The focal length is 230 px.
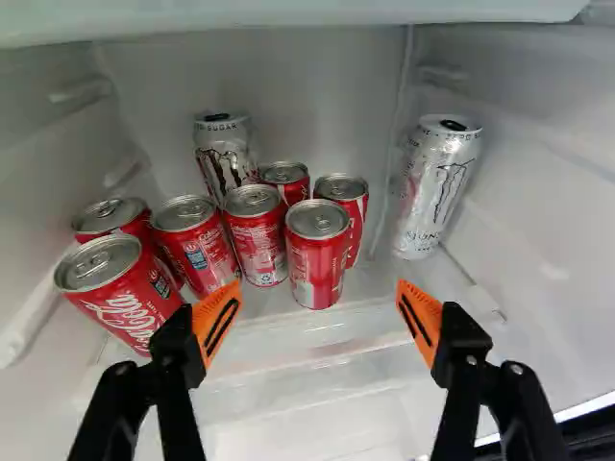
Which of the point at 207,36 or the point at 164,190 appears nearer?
the point at 207,36

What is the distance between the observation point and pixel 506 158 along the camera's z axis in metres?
0.202

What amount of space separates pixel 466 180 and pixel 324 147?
0.704 ft

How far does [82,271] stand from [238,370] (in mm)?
137

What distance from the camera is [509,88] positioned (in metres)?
0.188

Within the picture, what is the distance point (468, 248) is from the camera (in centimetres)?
26.2

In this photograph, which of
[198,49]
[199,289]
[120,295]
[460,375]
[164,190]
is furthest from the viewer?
[164,190]

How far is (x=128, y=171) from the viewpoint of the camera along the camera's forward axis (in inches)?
11.06

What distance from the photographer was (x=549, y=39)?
152mm

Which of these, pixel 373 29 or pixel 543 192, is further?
pixel 373 29

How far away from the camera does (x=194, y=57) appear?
27.0 centimetres

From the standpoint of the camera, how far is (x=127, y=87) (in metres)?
0.273

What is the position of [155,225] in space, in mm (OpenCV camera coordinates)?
(-135, -12, 190)

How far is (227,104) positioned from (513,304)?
404 mm

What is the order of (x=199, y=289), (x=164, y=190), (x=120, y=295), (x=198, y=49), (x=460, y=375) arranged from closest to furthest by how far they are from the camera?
(x=460, y=375), (x=120, y=295), (x=199, y=289), (x=198, y=49), (x=164, y=190)

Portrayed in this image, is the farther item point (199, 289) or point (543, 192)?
point (199, 289)

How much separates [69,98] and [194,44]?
143 millimetres

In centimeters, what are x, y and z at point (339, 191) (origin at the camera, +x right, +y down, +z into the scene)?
(2.2, -4.8, 22.7)

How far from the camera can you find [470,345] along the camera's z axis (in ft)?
0.344

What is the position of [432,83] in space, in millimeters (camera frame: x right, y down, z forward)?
(140, -190, 275)

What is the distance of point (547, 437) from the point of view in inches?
3.02

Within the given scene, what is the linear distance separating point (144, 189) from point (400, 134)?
1.243 ft

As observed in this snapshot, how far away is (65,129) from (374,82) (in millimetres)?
348
